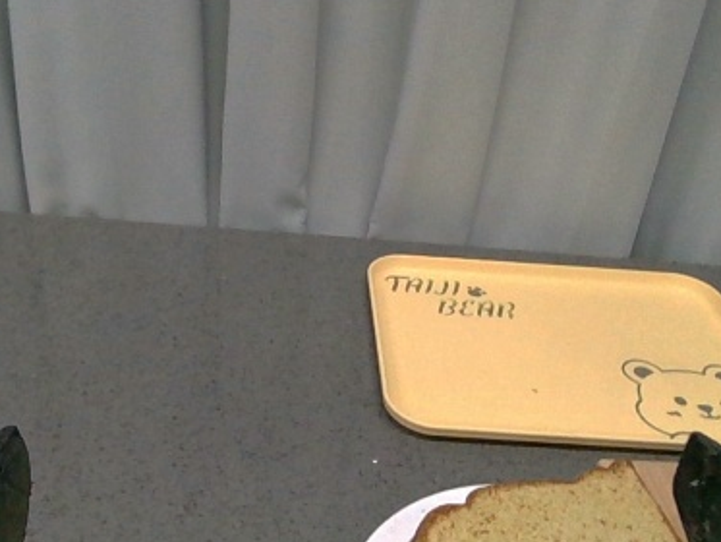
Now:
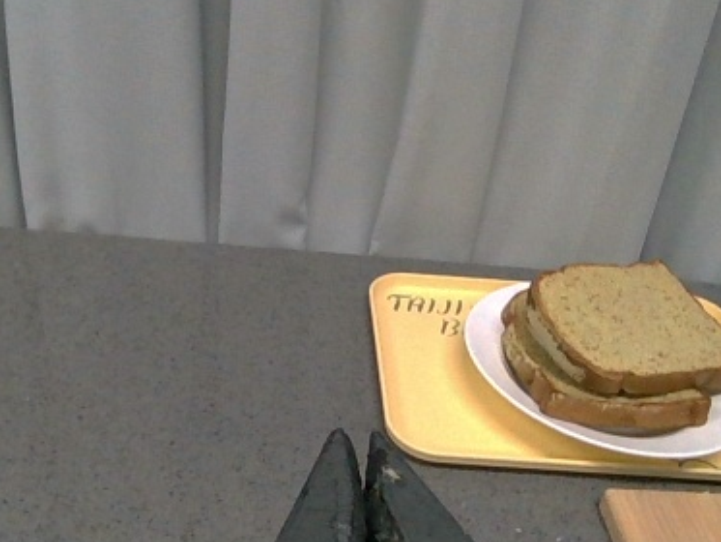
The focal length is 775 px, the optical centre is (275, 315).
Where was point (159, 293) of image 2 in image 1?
[161, 275]
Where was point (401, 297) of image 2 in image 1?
[399, 278]
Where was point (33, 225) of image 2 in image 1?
[37, 210]
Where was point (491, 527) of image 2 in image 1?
hidden
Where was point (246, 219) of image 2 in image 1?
[246, 203]
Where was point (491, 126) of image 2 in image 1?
[487, 110]
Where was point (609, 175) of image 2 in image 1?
[604, 157]
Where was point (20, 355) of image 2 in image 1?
[25, 334]
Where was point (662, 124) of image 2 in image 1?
[655, 107]
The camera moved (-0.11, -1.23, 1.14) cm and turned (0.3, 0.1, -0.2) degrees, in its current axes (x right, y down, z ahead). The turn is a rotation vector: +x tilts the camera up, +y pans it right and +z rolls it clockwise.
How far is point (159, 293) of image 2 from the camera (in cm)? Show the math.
Same point in image 1: (161, 275)
Lens distortion: small
Without the rotation = (161, 275) rotated by (-0.3, -0.1, 0.2) degrees = (160, 279)
Disparity in y = 279 - 293 = -14 px
Pixels from centre = 279 - 315 = -36 px
Depth = (focal length · move down - pixels from centre · move ahead) / disparity = (775 · (-1.23) - (-36) · 1.14) / (-14) = (-953.25 - (-41.04)) / (-14) = -912.21 / (-14) = 65.2 cm
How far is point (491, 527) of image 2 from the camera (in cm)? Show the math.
Same point in image 1: hidden, so can't triangulate
Depth ≈ 46.1 cm
